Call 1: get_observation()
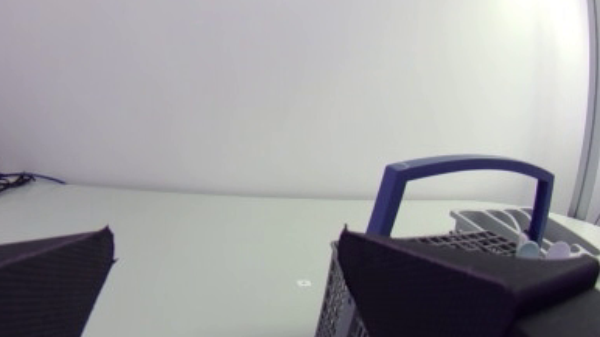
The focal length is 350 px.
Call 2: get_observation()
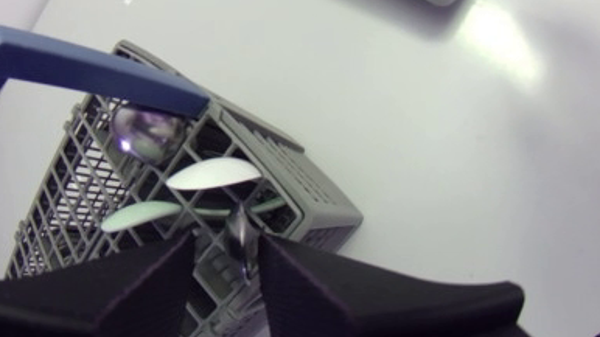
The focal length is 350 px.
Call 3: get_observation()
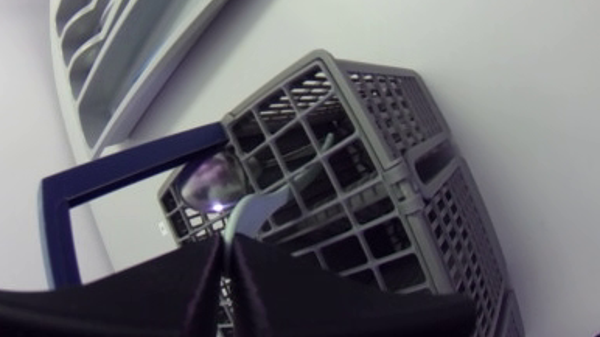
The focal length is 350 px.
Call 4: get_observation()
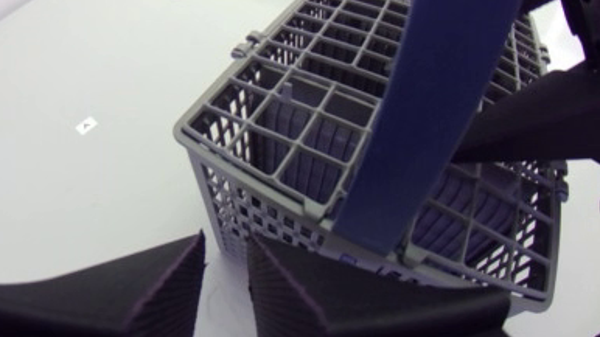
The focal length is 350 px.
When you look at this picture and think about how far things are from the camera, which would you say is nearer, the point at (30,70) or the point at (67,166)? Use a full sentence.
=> Of the point at (30,70) and the point at (67,166), the lower depth value goes to the point at (67,166).
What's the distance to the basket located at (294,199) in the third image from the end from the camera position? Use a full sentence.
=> The camera is separated from the basket located at (294,199) in the third image from the end by 11.9 cm.
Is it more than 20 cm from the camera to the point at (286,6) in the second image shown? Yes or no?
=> yes
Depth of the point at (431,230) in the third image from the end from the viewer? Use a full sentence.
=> From the lens, the point at (431,230) in the third image from the end is about 21.0 cm away.
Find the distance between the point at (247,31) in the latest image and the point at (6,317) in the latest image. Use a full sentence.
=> The vector from the point at (247,31) in the latest image to the point at (6,317) in the latest image has a length of 36.1 cm.
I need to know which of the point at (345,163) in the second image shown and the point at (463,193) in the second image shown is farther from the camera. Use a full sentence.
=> Of the pair the point at (345,163) in the second image shown and the point at (463,193) in the second image shown, the one farther out is the point at (345,163) in the second image shown.
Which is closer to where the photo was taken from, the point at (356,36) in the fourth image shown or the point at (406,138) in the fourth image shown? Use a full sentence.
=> Comparing how far the point at (356,36) in the fourth image shown and the point at (406,138) in the fourth image shown are from the camera, the nearer is the point at (406,138) in the fourth image shown.
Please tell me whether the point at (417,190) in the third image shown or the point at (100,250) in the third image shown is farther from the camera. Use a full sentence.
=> For the point at (417,190) in the third image shown versus the point at (100,250) in the third image shown, the deeper object is the point at (100,250) in the third image shown.
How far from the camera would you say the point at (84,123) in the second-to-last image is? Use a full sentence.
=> The depth at the point at (84,123) in the second-to-last image is 43.3 cm.
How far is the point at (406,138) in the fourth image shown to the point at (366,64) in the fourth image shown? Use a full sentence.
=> The Euclidean distance from the point at (406,138) in the fourth image shown to the point at (366,64) in the fourth image shown measures 9.2 cm.
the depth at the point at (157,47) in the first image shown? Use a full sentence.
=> The depth of the point at (157,47) in the first image shown is 67.7 cm.
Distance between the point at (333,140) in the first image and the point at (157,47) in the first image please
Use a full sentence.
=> From the point at (333,140) in the first image to the point at (157,47) in the first image it is 45.4 cm.
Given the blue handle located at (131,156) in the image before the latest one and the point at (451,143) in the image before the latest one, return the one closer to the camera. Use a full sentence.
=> Of the blue handle located at (131,156) in the image before the latest one and the point at (451,143) in the image before the latest one, the shallower in depth is the blue handle located at (131,156) in the image before the latest one.
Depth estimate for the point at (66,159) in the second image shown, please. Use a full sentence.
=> Measured from the camera, the point at (66,159) in the second image shown is 17.2 cm away.
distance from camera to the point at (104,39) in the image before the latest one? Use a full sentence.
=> By my estimate, the point at (104,39) in the image before the latest one is 41.2 cm from the camera.
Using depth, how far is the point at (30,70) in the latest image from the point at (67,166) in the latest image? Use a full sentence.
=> The distance separating the point at (30,70) in the latest image and the point at (67,166) in the latest image is roughly 17.6 cm.
